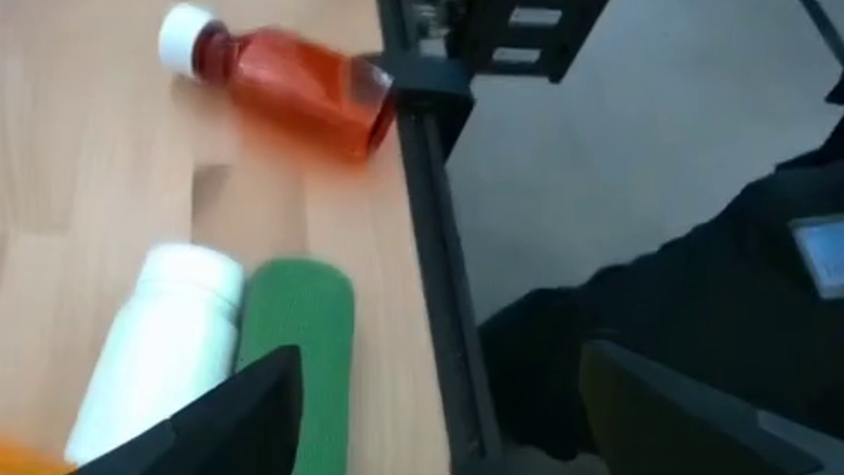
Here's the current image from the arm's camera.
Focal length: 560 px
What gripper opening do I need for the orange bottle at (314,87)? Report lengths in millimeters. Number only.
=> 37
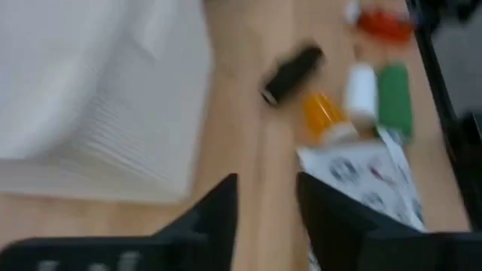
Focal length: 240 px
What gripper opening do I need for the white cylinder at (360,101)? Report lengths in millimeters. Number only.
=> 37
